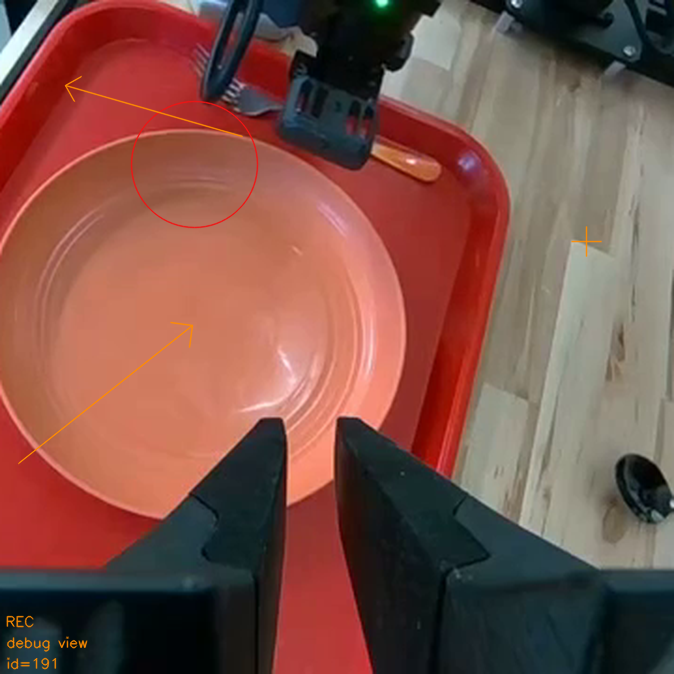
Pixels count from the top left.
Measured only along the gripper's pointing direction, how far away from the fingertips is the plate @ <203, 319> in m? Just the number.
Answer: 0.280
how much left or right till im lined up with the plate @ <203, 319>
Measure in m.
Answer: left: 0.049
